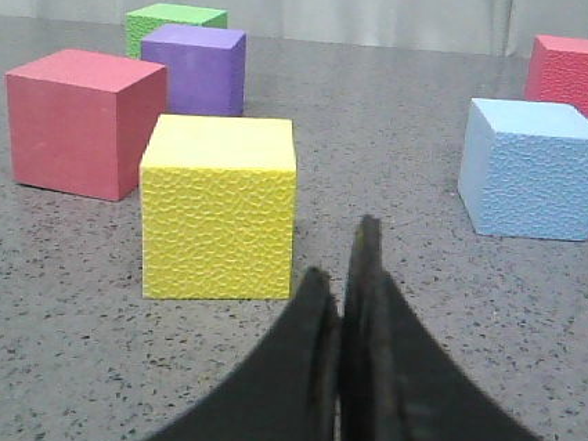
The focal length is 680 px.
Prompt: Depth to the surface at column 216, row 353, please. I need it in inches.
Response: roughly 10.2 inches

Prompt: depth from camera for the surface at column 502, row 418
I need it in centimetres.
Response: roughly 7.1 centimetres

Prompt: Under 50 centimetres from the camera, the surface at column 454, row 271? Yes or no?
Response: yes

